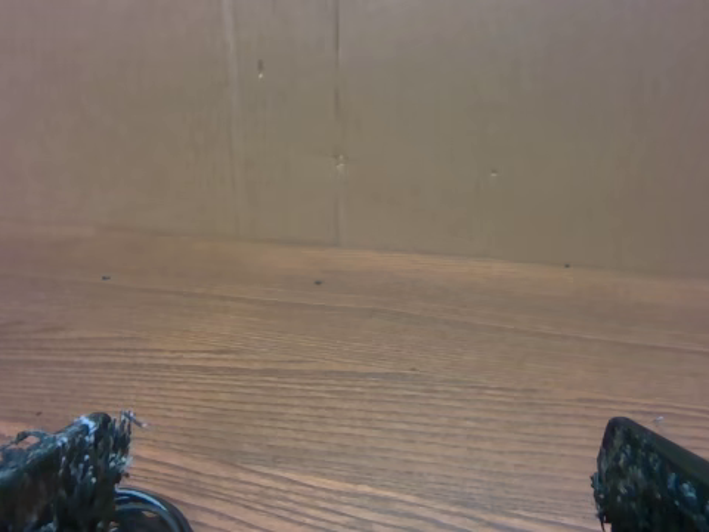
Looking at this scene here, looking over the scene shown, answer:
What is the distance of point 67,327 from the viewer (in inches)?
18.97

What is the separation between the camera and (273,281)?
565 millimetres

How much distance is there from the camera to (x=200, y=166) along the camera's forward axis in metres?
0.662

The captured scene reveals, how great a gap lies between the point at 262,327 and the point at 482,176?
1.035 feet

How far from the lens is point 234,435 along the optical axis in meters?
0.347

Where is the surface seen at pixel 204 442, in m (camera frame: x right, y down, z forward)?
(-0.106, 0.125, 0.342)

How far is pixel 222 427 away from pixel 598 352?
0.330 m

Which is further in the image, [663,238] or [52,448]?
[663,238]

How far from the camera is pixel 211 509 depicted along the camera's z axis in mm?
293

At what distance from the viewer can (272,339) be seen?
0.459m

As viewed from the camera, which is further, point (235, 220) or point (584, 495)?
point (235, 220)

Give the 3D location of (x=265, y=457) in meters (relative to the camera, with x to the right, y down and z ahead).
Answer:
(-0.060, 0.130, 0.328)

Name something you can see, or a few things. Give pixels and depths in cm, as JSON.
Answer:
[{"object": "cardboard wall", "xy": [491, 118], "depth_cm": 55.1}]

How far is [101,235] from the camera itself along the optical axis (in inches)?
27.84

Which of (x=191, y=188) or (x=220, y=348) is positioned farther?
(x=191, y=188)

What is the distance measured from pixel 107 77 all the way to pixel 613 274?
2.286 ft

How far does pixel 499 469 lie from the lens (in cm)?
31.4

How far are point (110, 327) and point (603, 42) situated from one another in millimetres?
587
